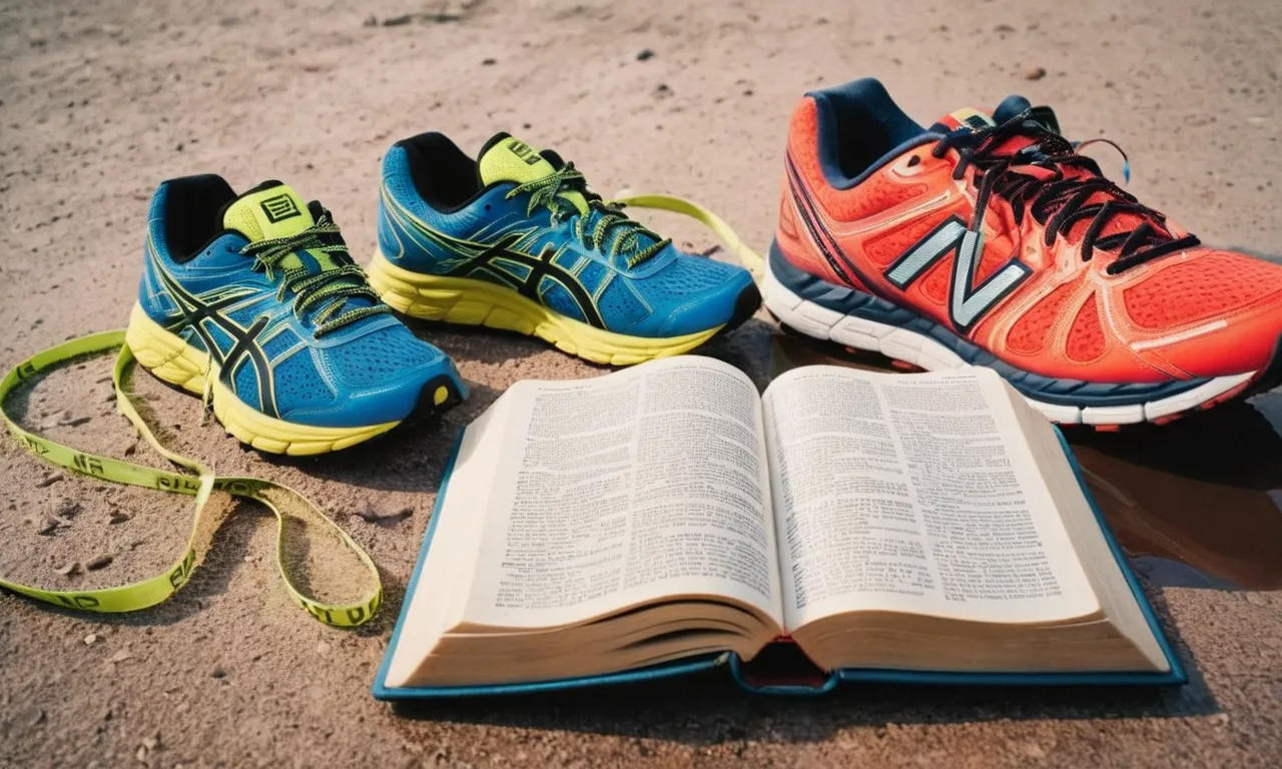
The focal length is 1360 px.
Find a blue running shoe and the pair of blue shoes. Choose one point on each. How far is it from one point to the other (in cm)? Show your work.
Blue running shoe: at (543, 256), depth ≈ 89.2 cm
Pair of blue shoes: at (435, 261), depth ≈ 91.0 cm
Difference in the image plane ≈ 7.3 cm
Depth difference = 91.0 − 89.2 = 1.8 cm
Total distance = √(difference in the image plane² + depth difference²) = √(7.3² + 1.8²) = 7.5 cm
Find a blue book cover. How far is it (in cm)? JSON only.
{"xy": [808, 685], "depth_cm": 63.5}
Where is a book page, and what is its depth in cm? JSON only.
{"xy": [914, 500], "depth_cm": 67.6}
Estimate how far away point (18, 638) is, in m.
0.69
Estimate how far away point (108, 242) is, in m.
1.08
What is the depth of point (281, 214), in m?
0.82
